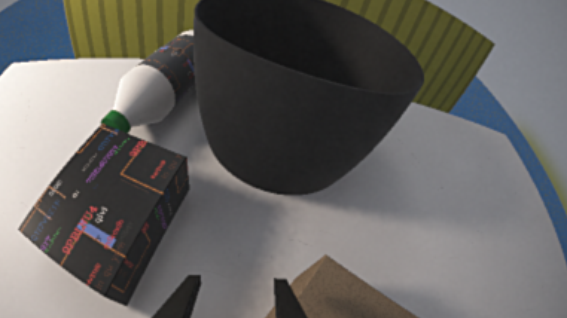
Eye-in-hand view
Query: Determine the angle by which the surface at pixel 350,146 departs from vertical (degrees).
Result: Approximately 4°
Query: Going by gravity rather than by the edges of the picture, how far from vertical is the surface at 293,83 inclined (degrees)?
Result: Approximately 1°
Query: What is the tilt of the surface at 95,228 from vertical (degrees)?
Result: Approximately 90°
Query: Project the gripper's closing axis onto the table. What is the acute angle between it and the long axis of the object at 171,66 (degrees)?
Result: Approximately 73°
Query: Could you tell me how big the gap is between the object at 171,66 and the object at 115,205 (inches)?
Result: Approximately 0.3 in
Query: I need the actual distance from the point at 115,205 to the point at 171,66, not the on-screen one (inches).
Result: Approximately 6.5 in
